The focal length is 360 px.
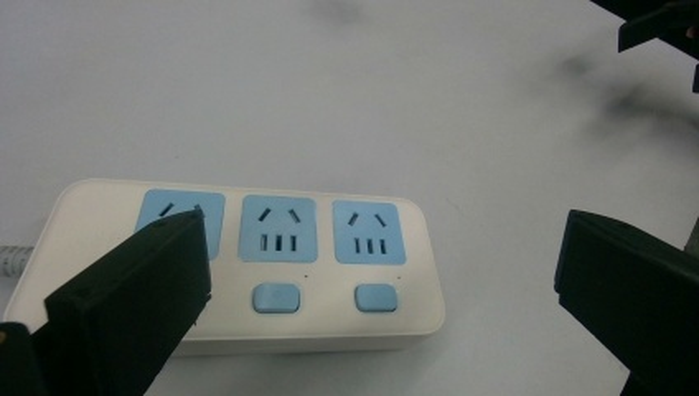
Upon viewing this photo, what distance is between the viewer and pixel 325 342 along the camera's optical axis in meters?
0.147

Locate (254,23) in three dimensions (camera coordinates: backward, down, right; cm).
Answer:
(-29.8, -14.6, -7.9)

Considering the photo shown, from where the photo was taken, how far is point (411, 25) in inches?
13.85

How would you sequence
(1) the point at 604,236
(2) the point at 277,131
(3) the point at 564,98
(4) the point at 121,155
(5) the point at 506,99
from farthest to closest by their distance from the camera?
(3) the point at 564,98, (5) the point at 506,99, (2) the point at 277,131, (4) the point at 121,155, (1) the point at 604,236

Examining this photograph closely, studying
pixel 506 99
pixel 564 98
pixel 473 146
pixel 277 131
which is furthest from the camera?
pixel 564 98

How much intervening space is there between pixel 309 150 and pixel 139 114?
0.351 feet

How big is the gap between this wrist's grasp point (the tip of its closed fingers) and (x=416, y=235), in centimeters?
6.9

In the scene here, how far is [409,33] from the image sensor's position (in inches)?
13.45

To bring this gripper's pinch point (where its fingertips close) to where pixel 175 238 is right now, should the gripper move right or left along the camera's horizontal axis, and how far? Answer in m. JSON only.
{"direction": "left", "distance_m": 0.046}

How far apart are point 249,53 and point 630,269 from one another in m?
0.274

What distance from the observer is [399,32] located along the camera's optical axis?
339 millimetres

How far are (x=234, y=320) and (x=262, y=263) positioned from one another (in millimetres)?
26

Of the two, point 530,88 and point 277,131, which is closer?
point 277,131

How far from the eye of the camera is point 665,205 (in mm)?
282

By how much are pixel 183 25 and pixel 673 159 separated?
0.435 metres

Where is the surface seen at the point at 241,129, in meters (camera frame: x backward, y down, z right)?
(-0.231, -0.044, -0.070)

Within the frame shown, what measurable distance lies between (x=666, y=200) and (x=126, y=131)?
397mm

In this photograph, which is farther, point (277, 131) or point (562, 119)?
point (562, 119)

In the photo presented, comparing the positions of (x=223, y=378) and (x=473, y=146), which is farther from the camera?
(x=473, y=146)

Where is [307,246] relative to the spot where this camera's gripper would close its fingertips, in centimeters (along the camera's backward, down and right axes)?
(-4.7, 1.4, -2.9)

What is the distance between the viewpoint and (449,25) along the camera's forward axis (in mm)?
368

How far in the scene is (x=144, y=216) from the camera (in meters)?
0.153

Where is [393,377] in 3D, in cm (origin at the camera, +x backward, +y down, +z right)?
(-16.7, 8.4, 2.0)

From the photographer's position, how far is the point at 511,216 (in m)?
0.239

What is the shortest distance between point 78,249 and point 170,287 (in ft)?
0.319

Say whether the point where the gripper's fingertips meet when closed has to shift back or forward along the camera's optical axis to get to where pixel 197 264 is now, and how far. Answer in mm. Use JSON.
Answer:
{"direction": "back", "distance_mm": 32}

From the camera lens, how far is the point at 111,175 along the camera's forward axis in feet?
0.636
